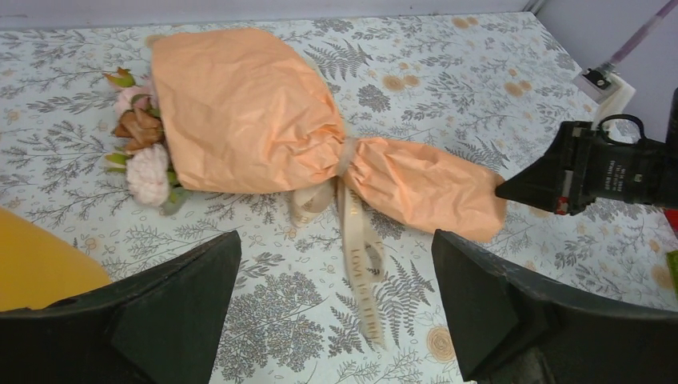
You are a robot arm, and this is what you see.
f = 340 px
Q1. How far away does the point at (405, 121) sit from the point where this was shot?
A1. 57.1 cm

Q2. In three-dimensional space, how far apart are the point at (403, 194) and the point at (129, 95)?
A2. 34.5 cm

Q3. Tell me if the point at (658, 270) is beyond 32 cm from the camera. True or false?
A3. True

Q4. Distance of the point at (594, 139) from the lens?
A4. 34.4 cm

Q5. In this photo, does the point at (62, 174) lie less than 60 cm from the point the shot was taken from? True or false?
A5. True

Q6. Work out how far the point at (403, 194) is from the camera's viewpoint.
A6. 42.5 cm

